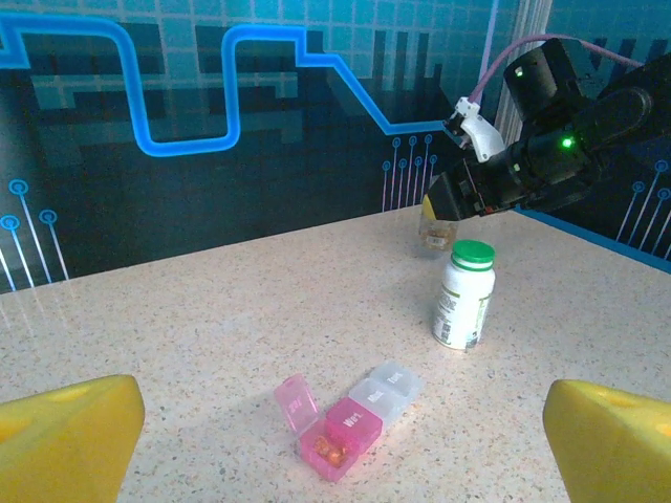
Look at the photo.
Q: Is the brownish translucent vial located at x=433, y=232 more remote from the camera than the green cap located at x=473, y=253? True or false?
A: True.
Q: Is it pixel x=338, y=219 or pixel x=118, y=184 that's closer to the camera?
A: Pixel x=118, y=184.
Q: How much extra depth does pixel x=411, y=112 have over pixel x=215, y=313?
A: 23.6 cm.
Q: How do pixel x=34, y=305 and pixel x=559, y=176 compare, which is closer to the camera?
A: Pixel x=559, y=176.
